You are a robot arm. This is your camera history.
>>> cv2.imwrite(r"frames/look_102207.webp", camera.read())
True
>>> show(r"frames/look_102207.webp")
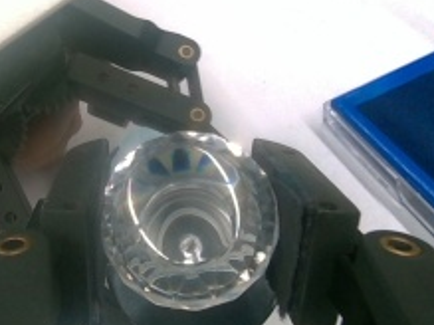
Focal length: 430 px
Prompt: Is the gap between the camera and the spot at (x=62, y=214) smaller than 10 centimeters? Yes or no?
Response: Yes.

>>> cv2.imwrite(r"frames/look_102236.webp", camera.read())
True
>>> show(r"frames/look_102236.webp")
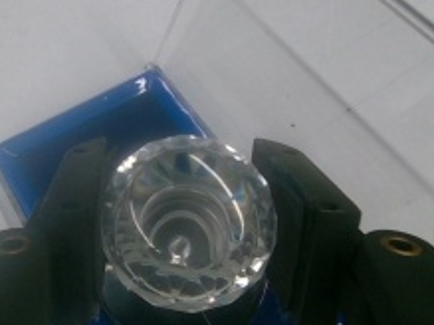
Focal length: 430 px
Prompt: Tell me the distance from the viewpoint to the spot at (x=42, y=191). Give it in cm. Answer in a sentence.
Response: The spot at (x=42, y=191) lies at roughly 17 centimeters from the camera.

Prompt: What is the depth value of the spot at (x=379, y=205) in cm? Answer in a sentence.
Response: The spot at (x=379, y=205) appears at a camera distance of 20 centimeters.

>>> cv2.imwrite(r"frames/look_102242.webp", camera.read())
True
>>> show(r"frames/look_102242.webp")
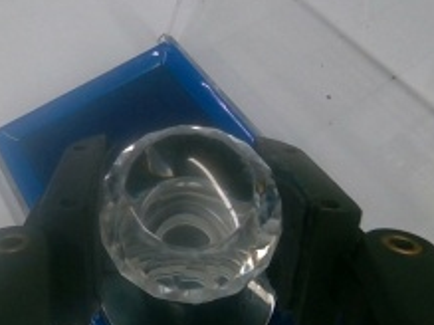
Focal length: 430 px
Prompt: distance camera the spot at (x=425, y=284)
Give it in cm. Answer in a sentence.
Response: The range from the camera to the spot at (x=425, y=284) is 7 centimeters.

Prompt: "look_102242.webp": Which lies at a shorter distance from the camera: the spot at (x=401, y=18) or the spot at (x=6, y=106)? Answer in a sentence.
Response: Of the spot at (x=401, y=18) and the spot at (x=6, y=106), the lower depth value goes to the spot at (x=6, y=106).

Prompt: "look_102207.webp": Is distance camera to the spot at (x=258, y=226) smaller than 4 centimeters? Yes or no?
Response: No.

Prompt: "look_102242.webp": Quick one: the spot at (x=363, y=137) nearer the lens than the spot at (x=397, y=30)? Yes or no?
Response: Yes.

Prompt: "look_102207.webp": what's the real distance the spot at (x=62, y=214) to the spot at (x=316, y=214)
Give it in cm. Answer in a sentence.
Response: The straight-line distance between the spot at (x=62, y=214) and the spot at (x=316, y=214) is 4 centimeters.

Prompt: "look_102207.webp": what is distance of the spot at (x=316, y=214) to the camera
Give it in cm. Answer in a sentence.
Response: The camera is separated from the spot at (x=316, y=214) by 8 centimeters.

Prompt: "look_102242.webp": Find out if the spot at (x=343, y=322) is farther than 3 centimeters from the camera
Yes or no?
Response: Yes.

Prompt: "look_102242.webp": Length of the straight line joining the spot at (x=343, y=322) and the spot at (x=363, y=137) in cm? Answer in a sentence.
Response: The real-world distance between the spot at (x=343, y=322) and the spot at (x=363, y=137) is approximately 12 centimeters.

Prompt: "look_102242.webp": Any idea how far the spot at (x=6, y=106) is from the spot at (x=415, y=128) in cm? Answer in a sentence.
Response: The distance of the spot at (x=6, y=106) from the spot at (x=415, y=128) is about 17 centimeters.

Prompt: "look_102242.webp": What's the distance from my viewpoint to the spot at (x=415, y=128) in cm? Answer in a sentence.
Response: From the lens, the spot at (x=415, y=128) is about 19 centimeters away.

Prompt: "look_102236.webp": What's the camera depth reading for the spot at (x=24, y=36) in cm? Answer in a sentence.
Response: The distance between the lens and the spot at (x=24, y=36) is 22 centimeters.

